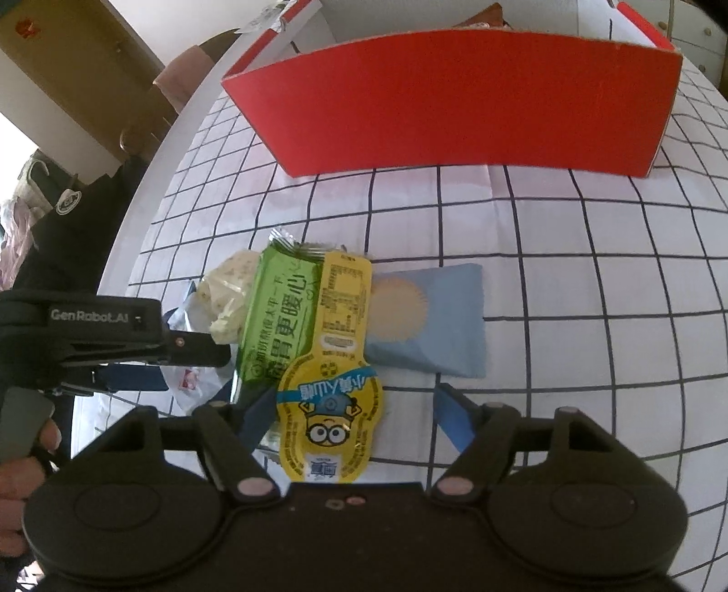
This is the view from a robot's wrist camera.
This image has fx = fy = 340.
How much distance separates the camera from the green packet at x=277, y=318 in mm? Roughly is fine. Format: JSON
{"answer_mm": 161}
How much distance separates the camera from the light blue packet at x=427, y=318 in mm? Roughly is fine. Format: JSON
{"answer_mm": 173}
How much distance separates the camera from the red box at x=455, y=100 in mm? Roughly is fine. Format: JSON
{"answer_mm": 155}
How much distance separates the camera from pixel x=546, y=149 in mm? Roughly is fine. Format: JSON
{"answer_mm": 170}
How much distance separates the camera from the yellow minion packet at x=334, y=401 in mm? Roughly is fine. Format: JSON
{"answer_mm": 155}
